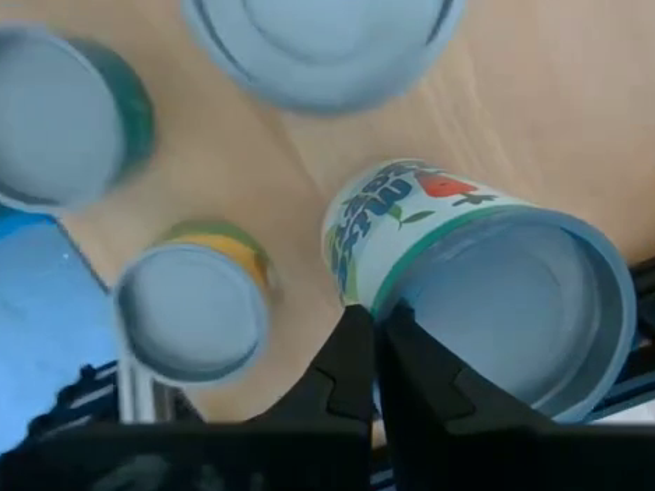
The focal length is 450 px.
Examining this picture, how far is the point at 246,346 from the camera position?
7.34 inches

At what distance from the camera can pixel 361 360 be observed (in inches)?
2.84

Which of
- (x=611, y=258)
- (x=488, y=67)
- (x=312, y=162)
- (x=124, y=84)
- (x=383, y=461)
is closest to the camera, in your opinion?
(x=611, y=258)

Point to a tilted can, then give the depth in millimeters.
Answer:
(483, 297), 111 millimeters

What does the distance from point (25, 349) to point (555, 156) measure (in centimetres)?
136.1

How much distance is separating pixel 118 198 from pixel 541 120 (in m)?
0.208

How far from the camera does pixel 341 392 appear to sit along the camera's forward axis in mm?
62

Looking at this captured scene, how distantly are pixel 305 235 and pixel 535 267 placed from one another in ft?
0.370

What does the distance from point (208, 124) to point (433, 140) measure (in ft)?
0.310

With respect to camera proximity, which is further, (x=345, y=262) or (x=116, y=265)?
(x=116, y=265)

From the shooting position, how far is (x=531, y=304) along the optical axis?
11.3 cm

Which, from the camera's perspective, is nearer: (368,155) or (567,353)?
(567,353)

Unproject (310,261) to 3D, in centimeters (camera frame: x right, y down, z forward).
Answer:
(-0.8, 0.7, 20.7)

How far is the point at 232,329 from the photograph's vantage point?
0.185 metres

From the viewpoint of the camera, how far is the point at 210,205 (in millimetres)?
201

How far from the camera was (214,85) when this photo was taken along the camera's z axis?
18.4 cm

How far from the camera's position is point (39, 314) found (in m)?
1.159

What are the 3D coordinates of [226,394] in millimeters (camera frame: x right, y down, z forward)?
(-52, 76, 233)
